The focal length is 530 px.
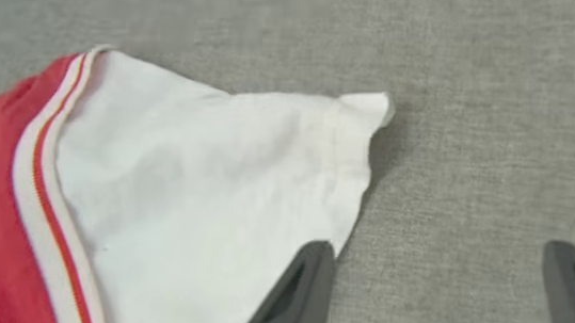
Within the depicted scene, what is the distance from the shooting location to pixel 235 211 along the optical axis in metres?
0.18

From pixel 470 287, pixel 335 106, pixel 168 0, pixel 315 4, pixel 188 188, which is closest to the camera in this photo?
pixel 470 287

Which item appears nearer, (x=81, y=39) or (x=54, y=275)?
(x=54, y=275)

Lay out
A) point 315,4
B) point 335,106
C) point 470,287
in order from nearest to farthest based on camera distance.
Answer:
point 470,287, point 335,106, point 315,4

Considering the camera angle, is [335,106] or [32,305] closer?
[335,106]

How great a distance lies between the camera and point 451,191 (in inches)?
6.04

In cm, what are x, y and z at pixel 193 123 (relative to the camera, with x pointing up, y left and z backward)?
(1.2, 2.9, -18.5)

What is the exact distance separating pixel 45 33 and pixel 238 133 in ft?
0.45

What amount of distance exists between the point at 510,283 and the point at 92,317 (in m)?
0.14

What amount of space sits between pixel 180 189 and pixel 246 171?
0.95 inches

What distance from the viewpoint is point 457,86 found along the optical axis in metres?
0.17

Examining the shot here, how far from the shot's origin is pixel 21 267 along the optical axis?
0.20 m

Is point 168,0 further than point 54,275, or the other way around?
point 168,0

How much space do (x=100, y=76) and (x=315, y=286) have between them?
6.06 inches

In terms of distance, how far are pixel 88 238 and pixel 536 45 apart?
16.2 centimetres

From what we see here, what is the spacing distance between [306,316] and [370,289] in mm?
71

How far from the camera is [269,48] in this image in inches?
8.14

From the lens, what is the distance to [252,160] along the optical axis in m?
0.18

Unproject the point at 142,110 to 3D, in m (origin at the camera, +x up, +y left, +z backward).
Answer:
(0.017, 0.048, -0.204)

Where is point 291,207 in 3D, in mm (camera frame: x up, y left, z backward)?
(-14, -2, -171)

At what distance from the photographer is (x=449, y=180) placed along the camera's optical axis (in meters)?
0.15

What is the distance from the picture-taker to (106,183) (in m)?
0.19

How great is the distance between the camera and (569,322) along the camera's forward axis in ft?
0.25
